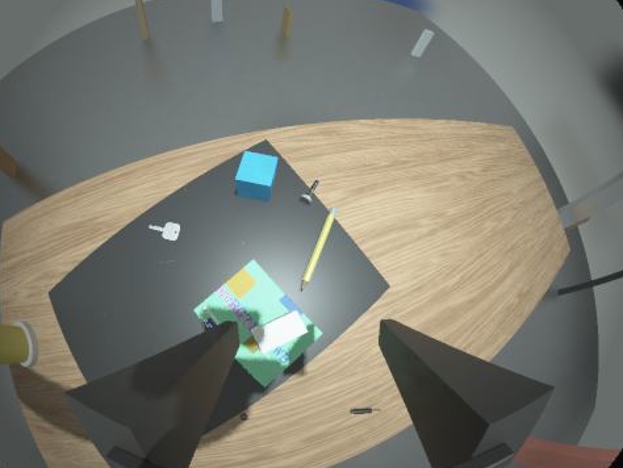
[request] How far is the bolt at 310,191 located from the block at 279,331?
[reply] 0.232 meters
[request] The key at 168,230 is how far from the camera?
[reply] 0.329 meters
[request] Could you estimate how far the block at 279,331 is from the camera?
[reply] 0.238 meters
[request] The spot at 468,228 vs the pencil at 318,247: how much deeper into the scene is the first?
[reply] 0.099 meters
[request] What distance separates the plug at 364,410 from the camera?
[reply] 0.298 meters
[request] How far is the key at 168,230 located from the box at 253,310?
[reply] 0.188 meters
[request] Guess how far the spot at 279,133 is from the lens.
[reply] 0.432 meters
[request] How far away does the spot at 109,136 sit from the point where this was shot?
[reply] 1.057 meters
